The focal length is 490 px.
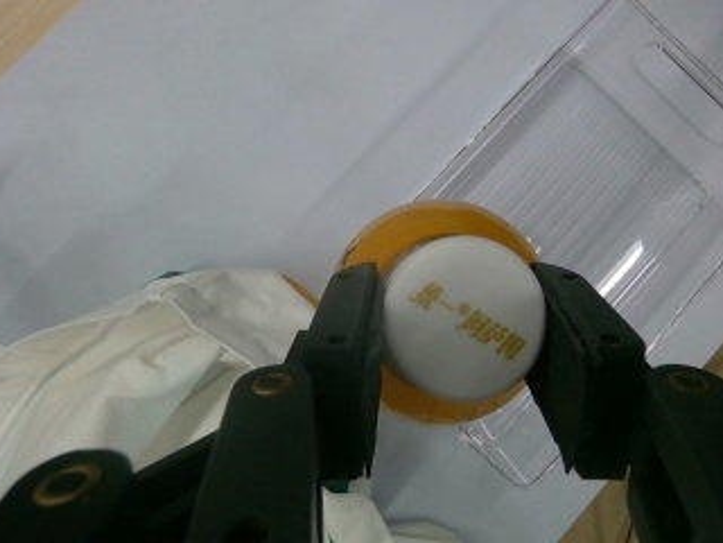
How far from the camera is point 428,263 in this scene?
91mm

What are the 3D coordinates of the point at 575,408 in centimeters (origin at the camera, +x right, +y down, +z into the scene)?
(3.4, 2.2, 7.6)

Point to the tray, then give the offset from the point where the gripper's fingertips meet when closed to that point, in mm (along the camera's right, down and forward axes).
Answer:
(608, 184), offset (158, -69, 227)

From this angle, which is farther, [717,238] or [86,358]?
[717,238]

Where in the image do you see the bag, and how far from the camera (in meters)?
(73, 385), 0.285 meters

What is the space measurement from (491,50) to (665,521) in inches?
13.59

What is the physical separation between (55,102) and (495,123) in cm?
30.1

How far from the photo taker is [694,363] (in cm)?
33.2

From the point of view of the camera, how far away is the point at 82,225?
0.343 metres

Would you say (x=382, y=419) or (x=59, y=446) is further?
(x=382, y=419)

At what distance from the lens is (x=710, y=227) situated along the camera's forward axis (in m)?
0.337

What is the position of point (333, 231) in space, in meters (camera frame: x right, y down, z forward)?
(-0.019, -0.027, 0.341)

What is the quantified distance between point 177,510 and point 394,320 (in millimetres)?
45

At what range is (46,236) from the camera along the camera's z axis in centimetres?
34.3

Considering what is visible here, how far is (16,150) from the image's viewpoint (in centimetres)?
34.5

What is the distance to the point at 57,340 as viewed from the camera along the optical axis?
0.913ft

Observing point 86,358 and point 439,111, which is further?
point 439,111

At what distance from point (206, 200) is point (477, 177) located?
0.188 m

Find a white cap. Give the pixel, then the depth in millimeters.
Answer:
[464,317], 89 millimeters

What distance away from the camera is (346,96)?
344 mm
